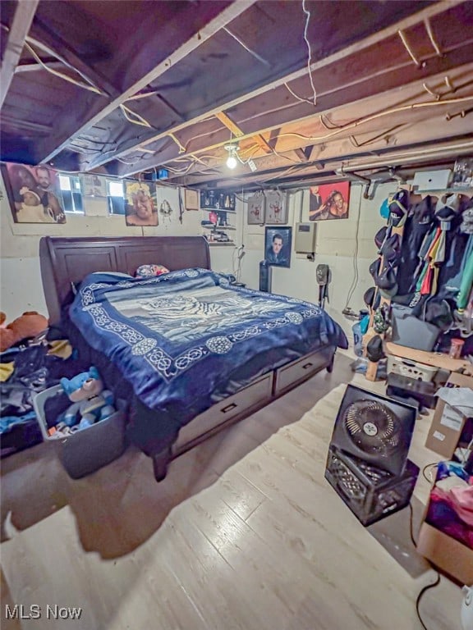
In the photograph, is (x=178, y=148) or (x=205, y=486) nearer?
(x=205, y=486)

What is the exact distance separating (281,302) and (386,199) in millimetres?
1662

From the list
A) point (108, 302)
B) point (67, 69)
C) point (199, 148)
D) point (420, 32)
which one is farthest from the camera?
point (108, 302)

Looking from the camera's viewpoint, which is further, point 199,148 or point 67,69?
point 199,148

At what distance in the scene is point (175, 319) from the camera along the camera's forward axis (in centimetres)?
237

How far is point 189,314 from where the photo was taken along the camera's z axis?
2521mm

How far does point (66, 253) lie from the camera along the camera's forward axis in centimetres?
298

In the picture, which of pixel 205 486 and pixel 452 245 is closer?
pixel 205 486

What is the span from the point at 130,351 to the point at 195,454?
86 centimetres

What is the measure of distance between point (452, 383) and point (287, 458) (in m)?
1.46

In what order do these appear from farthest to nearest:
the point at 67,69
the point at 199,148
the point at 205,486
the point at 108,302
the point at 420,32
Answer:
the point at 108,302, the point at 199,148, the point at 205,486, the point at 67,69, the point at 420,32

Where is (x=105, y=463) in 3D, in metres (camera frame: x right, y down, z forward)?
(-0.87, 0.98, 1.80)

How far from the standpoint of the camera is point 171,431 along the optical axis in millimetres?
1636

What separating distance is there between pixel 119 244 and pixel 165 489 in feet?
9.33

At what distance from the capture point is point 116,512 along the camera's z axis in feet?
4.95

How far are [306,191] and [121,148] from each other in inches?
105

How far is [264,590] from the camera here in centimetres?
119

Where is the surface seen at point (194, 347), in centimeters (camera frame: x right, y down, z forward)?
(-28, 22, 183)

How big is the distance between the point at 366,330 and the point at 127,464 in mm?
2720

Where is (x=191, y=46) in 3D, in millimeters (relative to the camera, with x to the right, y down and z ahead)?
(-154, -926, 935)

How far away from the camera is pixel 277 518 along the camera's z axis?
149 cm

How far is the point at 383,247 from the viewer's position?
2.79 meters

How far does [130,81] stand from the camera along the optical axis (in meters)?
1.19
